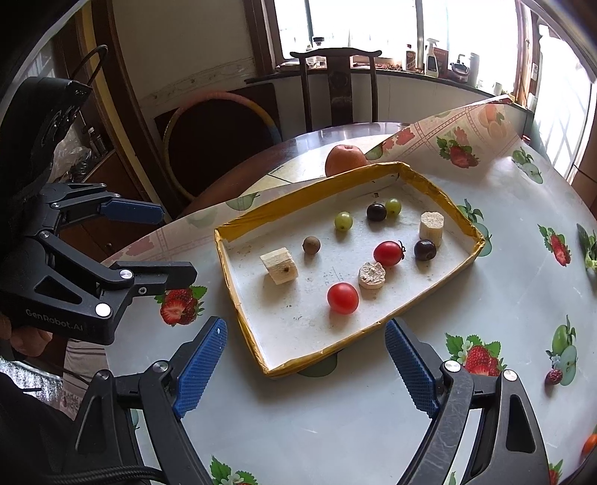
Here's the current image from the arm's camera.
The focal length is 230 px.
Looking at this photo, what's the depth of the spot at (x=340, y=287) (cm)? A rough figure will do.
22 centimeters.
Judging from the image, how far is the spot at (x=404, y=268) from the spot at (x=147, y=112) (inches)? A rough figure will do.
66 inches.
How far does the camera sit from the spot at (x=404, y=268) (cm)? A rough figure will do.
26 centimeters.
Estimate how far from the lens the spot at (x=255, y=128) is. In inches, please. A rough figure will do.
46 inches.
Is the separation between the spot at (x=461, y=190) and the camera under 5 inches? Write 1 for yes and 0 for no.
0
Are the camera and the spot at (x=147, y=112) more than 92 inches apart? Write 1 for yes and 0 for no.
0
